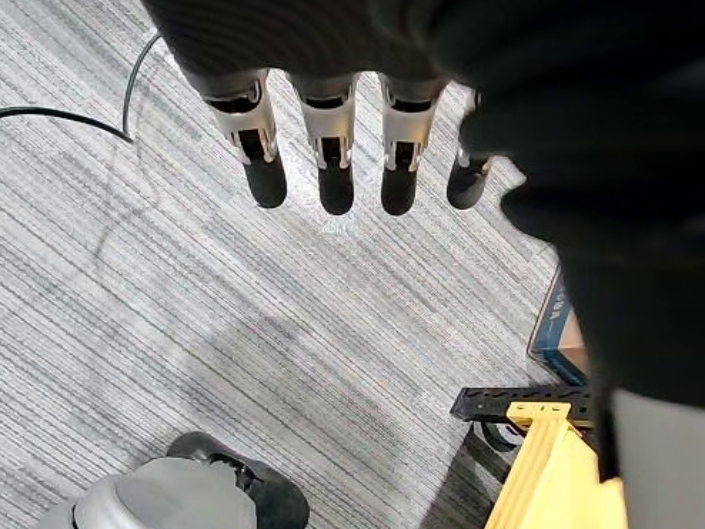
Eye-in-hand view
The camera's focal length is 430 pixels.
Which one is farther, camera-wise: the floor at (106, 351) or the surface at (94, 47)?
The surface at (94, 47).
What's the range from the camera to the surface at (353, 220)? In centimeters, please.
67 cm.
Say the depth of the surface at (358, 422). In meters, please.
0.59 m.
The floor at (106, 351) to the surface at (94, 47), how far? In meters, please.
0.40 m.
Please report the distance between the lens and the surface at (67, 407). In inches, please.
19 in.
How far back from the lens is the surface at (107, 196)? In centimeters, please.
54 cm.
